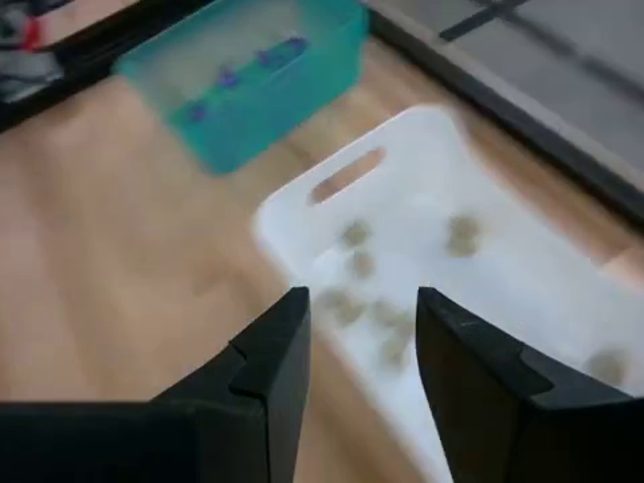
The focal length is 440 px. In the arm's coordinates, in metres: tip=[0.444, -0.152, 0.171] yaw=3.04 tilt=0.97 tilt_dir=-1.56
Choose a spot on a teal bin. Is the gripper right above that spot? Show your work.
Teal bin: pixel (255, 67)
Spot straight below the gripper: (401, 440)
Offset right in the image ≈ -0.112 m
Offset up in the image ≈ 0.340 m
Image right, in the arm's axes = (cos(yaw), sin(yaw)) = (cos(3.04), sin(3.04)) = (-0.995, 0.101)
Image up, in the arm's axes = (-sin(yaw), cos(yaw)) = (-0.101, -0.995)
Move = offset right · image right + offset up · image up = -0.112 · (-0.995, 0.101) + 0.340 · (-0.101, -0.995) = (0.077, -0.350) m
New position = tip + move = (0.444, -0.152) + (0.077, -0.350) = (0.521, -0.502) m
Distance to move = √(0.077² + (-0.350)²) = 0.358 m
Lined up (within 0.02 m)? 0.358 ≥ 0.02, so no
